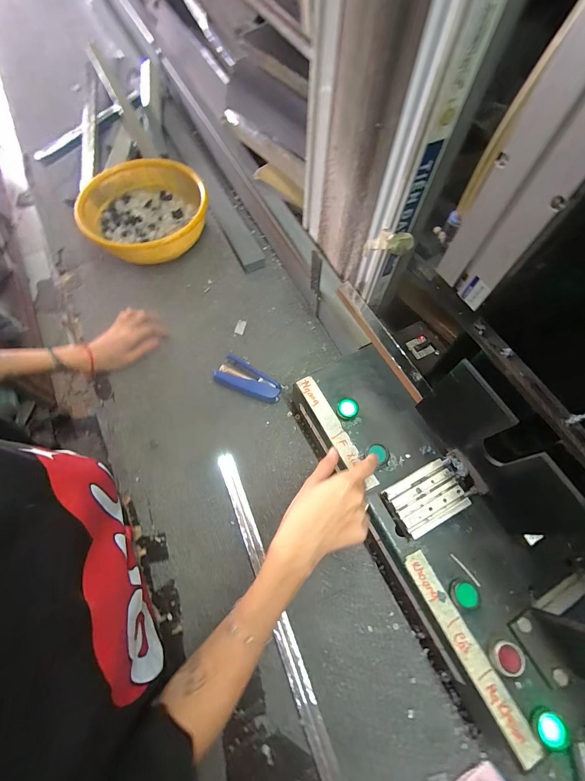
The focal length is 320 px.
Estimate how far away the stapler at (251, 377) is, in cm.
51.9
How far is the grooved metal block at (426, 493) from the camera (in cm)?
37.5
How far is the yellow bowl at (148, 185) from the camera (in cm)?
61.7
